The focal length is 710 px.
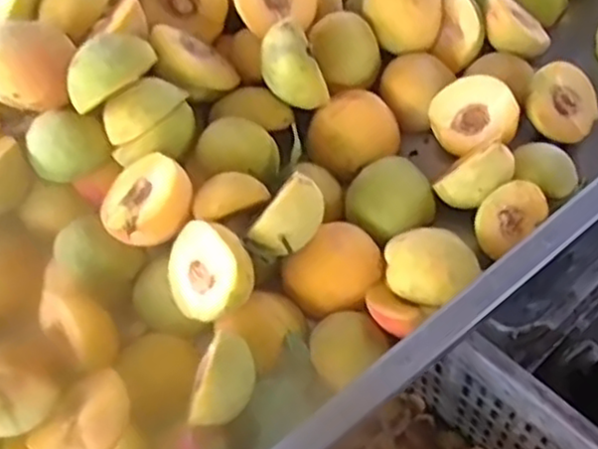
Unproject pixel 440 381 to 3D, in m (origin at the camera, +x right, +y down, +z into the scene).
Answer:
(0.151, 0.168, 0.733)

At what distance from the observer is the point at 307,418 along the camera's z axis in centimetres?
43.5

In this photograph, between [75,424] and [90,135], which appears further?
[90,135]

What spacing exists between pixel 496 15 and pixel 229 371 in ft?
1.165

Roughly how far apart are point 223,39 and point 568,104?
274mm

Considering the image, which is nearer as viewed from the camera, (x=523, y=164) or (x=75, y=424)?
(x=75, y=424)

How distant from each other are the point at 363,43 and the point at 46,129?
235mm

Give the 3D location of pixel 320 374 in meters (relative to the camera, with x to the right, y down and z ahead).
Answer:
(0.014, 0.096, 0.449)

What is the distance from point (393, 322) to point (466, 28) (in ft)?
0.860

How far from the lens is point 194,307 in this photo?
0.463 meters

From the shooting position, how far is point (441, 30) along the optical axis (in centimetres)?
57.6

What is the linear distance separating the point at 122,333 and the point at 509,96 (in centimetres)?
31.9

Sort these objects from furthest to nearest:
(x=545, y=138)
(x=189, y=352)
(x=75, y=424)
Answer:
(x=545, y=138) → (x=189, y=352) → (x=75, y=424)

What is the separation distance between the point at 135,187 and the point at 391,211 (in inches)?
6.64

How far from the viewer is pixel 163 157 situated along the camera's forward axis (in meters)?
0.492

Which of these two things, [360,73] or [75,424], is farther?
[360,73]

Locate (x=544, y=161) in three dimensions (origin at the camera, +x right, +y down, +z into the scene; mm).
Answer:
(179, -46, 503)

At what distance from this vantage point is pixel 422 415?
83.6cm

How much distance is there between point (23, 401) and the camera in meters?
0.431

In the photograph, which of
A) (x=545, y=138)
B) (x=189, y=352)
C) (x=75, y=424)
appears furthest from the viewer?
(x=545, y=138)

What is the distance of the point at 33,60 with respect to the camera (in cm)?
52.2

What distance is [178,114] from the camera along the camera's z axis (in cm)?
52.3

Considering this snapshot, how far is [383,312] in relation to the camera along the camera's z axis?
0.452 metres
